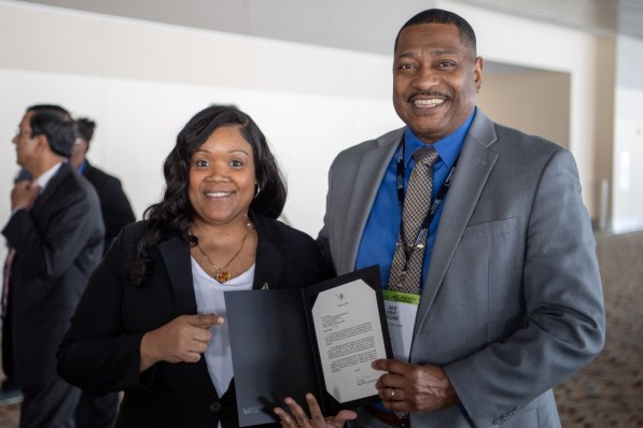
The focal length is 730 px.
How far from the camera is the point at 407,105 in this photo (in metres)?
2.04

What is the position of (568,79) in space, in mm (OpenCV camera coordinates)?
(5716, -3133, 16988)

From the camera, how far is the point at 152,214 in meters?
2.08

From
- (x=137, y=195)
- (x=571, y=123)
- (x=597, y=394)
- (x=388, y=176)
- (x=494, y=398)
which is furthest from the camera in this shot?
(x=571, y=123)

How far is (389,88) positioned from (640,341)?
4136 millimetres

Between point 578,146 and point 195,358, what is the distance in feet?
55.6

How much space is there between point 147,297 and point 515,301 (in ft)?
3.17

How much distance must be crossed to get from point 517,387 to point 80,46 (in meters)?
5.99

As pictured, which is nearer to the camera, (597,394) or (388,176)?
(388,176)

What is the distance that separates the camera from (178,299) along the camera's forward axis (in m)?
1.96

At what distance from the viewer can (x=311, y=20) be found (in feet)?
27.6

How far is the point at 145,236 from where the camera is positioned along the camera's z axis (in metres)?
2.02

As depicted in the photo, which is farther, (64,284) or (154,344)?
(64,284)

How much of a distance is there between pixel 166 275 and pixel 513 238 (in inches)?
36.2

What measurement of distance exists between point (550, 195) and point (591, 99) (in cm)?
1722

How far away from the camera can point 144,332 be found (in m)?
1.95

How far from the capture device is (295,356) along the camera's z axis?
75.6 inches

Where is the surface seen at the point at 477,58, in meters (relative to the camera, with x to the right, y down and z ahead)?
(0.44, -0.44, 2.08)

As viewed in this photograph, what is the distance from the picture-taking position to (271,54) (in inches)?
314

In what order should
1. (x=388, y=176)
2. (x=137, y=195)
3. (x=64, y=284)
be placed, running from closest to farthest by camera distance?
(x=388, y=176), (x=64, y=284), (x=137, y=195)

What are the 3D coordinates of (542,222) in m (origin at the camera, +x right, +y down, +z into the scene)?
(0.53, 0.02, 1.76)

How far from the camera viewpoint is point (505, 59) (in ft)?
49.2

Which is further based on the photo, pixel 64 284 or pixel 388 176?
pixel 64 284
